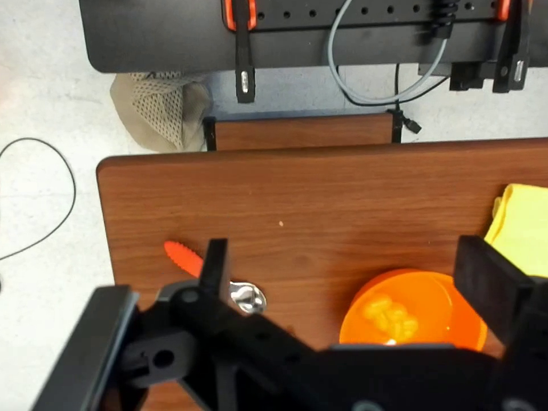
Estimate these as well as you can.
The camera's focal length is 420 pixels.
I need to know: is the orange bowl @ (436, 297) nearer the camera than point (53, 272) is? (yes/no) yes
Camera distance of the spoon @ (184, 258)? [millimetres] About 449 millimetres.
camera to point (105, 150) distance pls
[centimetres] Roughly 121.5 centimetres.
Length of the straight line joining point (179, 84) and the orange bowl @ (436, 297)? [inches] Close to 31.8 inches.
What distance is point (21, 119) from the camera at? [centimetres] Its depth is about 116.7 centimetres.
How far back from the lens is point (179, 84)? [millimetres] Approximately 1043 millimetres.
